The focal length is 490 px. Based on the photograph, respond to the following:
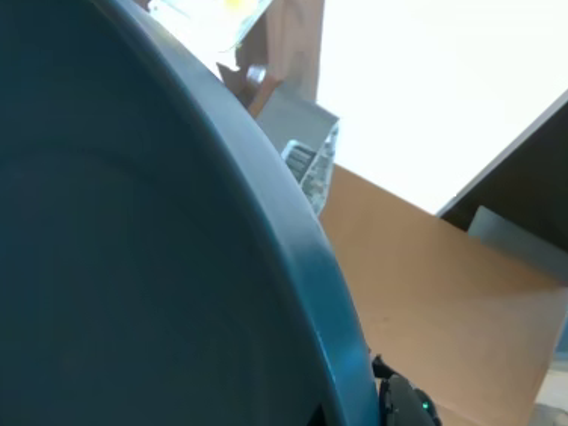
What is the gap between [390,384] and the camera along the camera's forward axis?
0.082m

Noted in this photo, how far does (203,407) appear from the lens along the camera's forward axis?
0.132 metres

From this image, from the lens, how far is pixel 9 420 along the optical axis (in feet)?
0.526

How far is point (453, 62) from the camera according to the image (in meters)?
0.692

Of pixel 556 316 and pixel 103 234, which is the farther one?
pixel 556 316

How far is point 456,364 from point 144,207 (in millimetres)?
1196

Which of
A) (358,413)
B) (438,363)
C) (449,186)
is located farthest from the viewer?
(438,363)

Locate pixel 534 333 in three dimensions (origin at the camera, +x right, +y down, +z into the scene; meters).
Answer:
(0.643, 0.310, 1.171)

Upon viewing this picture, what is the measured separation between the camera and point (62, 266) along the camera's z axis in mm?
141

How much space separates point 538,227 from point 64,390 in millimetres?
1259

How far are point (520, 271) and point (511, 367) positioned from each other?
0.822ft

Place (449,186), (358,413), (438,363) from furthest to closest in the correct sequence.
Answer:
(438,363) > (449,186) > (358,413)

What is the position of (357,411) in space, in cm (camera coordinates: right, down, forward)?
(1.0, 2.8, 6.7)

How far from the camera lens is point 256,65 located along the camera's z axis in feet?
1.889

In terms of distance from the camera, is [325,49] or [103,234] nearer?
[103,234]

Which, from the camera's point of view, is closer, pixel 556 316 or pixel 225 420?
pixel 225 420

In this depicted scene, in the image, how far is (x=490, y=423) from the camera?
44.24 inches

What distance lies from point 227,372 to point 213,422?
17 millimetres

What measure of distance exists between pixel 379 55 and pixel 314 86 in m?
0.187

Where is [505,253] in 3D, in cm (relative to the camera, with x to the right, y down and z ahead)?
(58.4, 10.6, 122.2)

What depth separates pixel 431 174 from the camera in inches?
42.18

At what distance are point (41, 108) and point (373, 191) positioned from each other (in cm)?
117.7

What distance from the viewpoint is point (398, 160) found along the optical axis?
108.9cm
